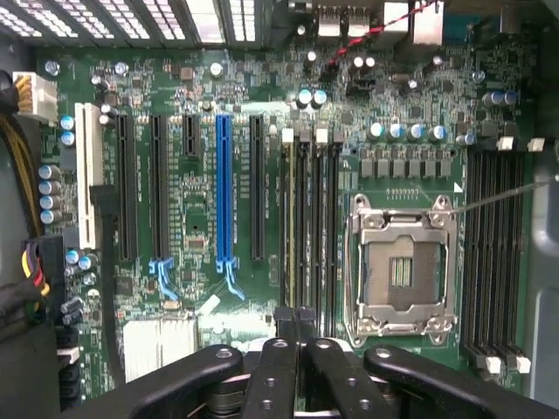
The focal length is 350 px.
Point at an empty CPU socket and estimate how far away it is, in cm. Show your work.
Position in the image: (402, 266)
Edges: (399, 334), (401, 210)
Size in pixels = sqrt((401 - 399)^2 + (334 - 210)^2) = 124 px
True size ≈ 8.4 cm
Distance from the camera = focal length * true size / size in pixels = 350 * 8.4 / 124 = 23.7 cm
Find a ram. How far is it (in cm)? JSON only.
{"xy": [288, 219], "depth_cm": 22.4}
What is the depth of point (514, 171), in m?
0.228
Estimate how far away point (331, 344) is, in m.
0.112
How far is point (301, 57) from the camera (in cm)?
21.9
